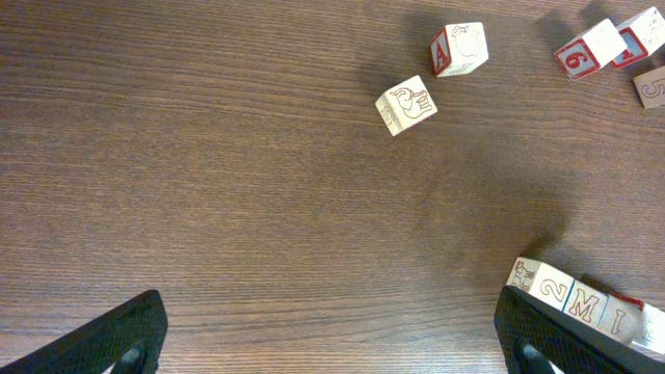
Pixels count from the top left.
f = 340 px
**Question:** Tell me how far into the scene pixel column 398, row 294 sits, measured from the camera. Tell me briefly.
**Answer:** From the lens, pixel column 398, row 294 is about 26.5 cm away.

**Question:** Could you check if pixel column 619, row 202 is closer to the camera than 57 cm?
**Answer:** yes

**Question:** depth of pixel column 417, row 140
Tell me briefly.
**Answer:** The camera is separated from pixel column 417, row 140 by 27.5 cm.

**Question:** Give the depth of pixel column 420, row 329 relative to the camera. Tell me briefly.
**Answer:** Looking through the camera, pixel column 420, row 329 is about 26.5 cm away.

